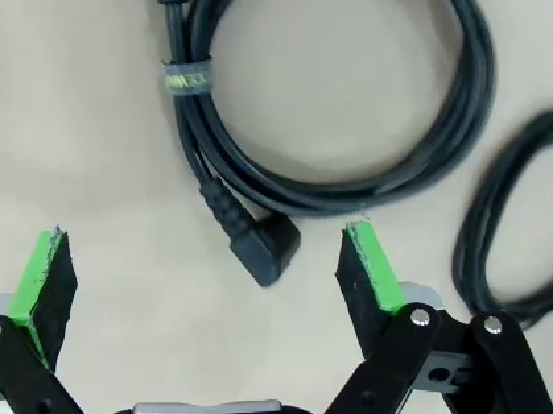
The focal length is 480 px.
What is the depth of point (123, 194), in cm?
22.2
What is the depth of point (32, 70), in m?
0.198
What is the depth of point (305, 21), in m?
0.201
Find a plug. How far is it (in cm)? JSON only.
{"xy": [264, 244], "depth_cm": 19.9}
